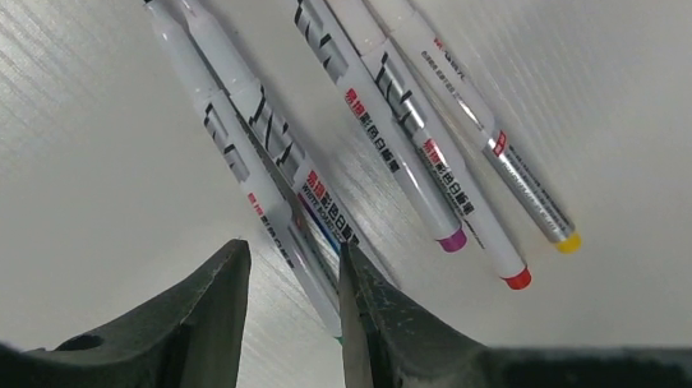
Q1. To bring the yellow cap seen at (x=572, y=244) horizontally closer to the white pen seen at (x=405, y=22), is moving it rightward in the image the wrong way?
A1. yes

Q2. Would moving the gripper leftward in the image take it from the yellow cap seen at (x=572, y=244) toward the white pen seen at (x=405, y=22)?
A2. yes

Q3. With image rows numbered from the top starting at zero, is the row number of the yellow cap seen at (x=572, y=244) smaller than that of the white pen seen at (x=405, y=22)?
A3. no

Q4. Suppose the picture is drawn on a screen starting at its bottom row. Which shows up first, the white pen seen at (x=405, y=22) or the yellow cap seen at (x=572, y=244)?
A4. the yellow cap

